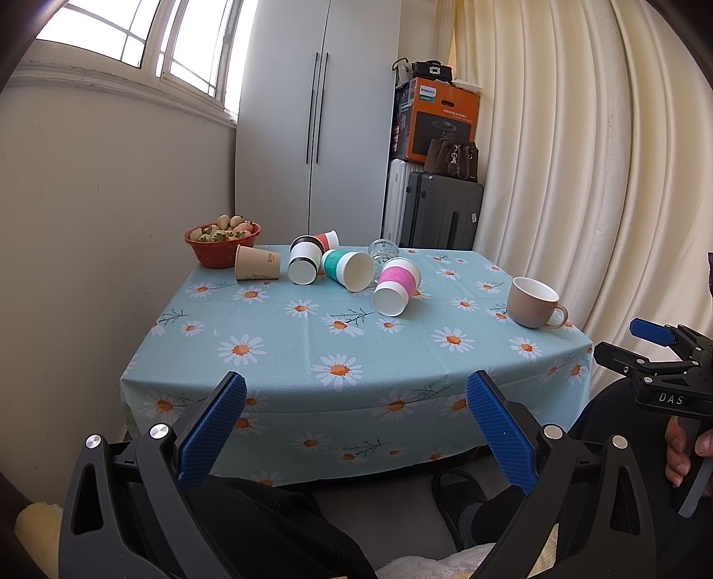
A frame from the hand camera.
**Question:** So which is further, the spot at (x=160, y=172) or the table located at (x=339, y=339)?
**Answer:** spot at (x=160, y=172)

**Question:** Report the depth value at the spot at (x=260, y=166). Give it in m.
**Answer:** 1.529

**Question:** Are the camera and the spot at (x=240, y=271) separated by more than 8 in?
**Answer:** yes

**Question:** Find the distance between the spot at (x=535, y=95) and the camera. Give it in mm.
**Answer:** 814

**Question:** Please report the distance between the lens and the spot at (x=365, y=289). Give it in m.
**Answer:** 0.522

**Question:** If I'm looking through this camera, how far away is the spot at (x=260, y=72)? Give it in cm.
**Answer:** 121.2

